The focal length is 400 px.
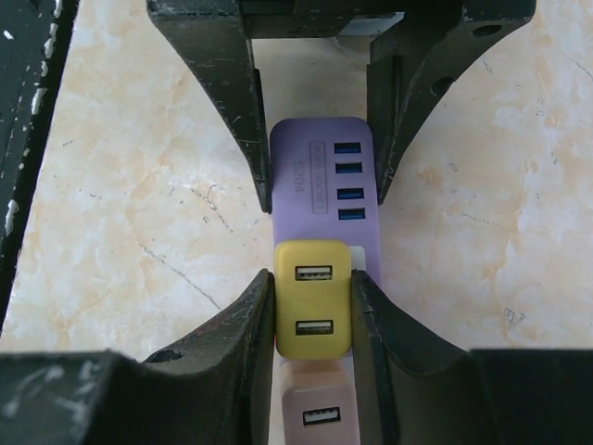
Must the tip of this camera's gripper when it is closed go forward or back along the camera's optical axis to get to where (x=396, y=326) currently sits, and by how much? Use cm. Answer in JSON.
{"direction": "back", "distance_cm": 6.0}

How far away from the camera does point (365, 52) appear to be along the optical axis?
0.725 feet

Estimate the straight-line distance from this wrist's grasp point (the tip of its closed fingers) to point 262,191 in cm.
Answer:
5.7

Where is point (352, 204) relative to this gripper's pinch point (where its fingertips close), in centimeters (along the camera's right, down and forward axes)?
(1.8, -3.0, 3.5)

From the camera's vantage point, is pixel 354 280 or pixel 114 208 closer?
pixel 354 280

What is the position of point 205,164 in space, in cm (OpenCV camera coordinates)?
(-4.9, -3.1, 22.2)

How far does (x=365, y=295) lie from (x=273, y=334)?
34 millimetres

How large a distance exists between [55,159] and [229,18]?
172mm

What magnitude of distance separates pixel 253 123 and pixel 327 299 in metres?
0.073

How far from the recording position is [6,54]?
229mm

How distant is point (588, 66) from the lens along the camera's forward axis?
0.702 feet

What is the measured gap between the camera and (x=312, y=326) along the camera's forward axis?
0.092 m

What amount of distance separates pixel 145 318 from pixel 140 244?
0.039m

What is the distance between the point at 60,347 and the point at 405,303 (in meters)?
0.184

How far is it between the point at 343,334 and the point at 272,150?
0.117 m

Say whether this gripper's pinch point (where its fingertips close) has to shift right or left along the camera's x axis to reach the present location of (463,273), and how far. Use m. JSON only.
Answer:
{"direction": "right", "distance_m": 0.082}

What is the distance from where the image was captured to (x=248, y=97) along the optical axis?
13.7 centimetres

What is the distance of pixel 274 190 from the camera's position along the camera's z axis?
7.28 inches

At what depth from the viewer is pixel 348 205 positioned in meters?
0.183

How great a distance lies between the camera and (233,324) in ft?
0.301

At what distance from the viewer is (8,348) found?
221 millimetres

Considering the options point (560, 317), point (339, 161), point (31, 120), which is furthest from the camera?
point (31, 120)

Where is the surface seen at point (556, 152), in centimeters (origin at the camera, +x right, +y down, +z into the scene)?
(14.6, -3.9, 21.2)

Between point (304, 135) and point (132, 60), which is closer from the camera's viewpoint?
point (304, 135)

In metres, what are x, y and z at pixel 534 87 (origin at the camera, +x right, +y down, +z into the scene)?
(0.134, -0.076, 0.215)

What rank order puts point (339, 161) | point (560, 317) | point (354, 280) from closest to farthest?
point (354, 280), point (339, 161), point (560, 317)

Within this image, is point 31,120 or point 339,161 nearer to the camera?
point 339,161
